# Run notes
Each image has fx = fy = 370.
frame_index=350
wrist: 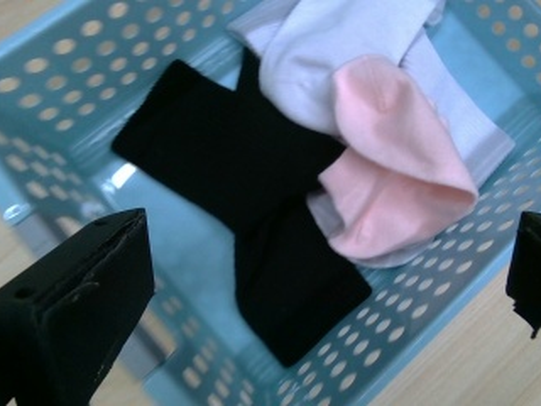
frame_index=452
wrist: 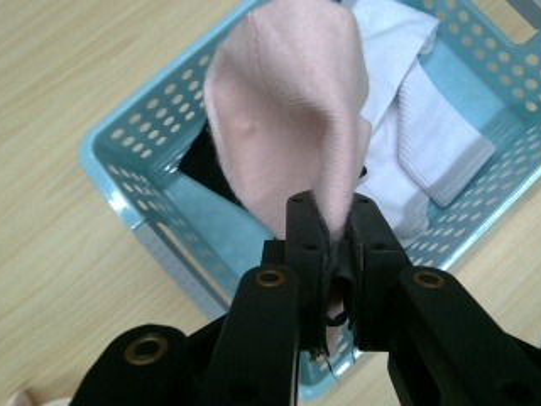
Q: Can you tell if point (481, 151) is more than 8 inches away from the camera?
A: Yes.
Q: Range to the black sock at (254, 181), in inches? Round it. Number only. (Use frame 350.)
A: 9
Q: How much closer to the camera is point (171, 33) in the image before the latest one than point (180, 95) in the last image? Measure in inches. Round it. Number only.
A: 2
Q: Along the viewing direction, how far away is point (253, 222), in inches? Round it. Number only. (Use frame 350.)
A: 9
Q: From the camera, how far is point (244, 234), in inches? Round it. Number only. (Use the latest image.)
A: 12
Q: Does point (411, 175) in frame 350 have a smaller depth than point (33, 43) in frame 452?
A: Yes.
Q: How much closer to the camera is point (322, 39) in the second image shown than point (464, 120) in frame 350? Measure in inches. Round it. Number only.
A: 6
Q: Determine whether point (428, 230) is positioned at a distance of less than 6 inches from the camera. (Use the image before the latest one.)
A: No.
